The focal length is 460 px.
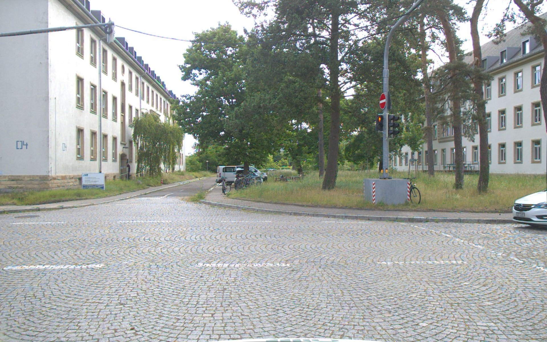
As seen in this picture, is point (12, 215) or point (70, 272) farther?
point (12, 215)

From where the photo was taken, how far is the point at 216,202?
20813mm

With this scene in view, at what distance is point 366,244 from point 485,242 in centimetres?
253

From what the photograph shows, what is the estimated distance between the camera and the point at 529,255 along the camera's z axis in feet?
27.2

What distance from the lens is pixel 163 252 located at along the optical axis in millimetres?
8517

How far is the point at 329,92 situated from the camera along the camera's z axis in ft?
68.4

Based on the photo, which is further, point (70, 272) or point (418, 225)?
point (418, 225)

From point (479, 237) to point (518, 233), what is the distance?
142cm

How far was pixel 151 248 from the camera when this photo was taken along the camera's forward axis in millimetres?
8851

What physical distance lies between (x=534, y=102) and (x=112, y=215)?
43194 millimetres

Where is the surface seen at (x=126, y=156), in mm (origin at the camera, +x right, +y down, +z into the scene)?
(-15010, -1146, 45419)

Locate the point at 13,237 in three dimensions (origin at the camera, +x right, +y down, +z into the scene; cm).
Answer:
(-603, 150, 1048)

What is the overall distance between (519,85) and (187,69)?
34.0 meters

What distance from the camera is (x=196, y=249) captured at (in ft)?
29.0

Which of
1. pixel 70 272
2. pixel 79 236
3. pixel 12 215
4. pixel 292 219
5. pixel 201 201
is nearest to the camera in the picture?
pixel 70 272

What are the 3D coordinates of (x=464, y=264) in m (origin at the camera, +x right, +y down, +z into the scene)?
(3.01, 1.48, 7.43)

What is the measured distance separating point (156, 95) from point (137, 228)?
5234 cm

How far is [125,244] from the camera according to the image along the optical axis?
9.31 meters

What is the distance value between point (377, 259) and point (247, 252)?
2.33 m

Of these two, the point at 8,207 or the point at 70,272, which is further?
the point at 8,207

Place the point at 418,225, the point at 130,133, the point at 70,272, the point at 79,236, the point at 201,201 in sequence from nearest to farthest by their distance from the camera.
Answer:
the point at 70,272
the point at 79,236
the point at 418,225
the point at 201,201
the point at 130,133

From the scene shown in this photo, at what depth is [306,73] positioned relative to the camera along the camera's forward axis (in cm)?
2462

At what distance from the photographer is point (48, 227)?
12229 millimetres
